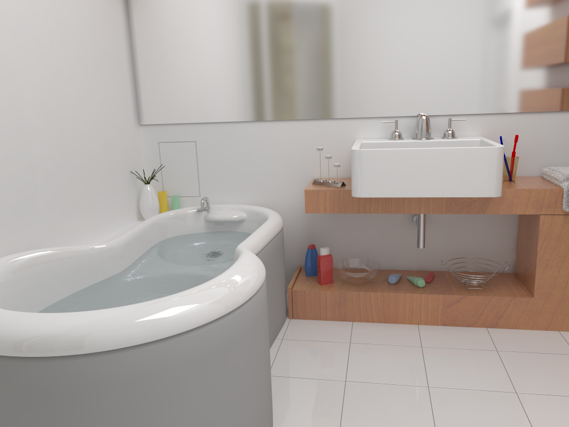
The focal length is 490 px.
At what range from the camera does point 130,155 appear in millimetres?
2835

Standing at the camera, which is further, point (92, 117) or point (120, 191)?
point (120, 191)

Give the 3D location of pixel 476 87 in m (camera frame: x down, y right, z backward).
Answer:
(-0.65, 0.99, -2.55)

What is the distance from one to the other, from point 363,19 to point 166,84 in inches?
45.6

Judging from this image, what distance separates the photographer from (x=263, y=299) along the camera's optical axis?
5.23 ft

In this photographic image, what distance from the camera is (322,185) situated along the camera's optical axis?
257cm

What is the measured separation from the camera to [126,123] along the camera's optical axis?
2.78 metres

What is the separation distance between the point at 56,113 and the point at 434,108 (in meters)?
1.86

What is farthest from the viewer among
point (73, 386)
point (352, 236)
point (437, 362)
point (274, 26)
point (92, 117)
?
point (352, 236)

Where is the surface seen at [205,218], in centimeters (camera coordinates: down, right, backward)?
(3, -45, -282)

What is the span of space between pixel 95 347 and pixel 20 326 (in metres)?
0.20

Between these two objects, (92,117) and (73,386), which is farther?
(92,117)

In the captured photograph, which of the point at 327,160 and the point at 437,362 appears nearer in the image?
the point at 437,362

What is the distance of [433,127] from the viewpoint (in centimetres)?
264

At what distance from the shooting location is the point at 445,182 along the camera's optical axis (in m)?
2.16

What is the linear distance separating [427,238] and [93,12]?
2123 mm

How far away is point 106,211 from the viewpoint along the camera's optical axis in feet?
8.49

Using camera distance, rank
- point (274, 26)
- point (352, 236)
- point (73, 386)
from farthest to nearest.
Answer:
1. point (352, 236)
2. point (274, 26)
3. point (73, 386)

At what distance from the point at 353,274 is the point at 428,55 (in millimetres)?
1199

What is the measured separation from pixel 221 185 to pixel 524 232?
1.68m

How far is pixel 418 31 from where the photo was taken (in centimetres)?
254

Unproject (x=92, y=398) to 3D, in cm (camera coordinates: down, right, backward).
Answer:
(45, -47, -120)

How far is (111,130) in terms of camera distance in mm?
2628
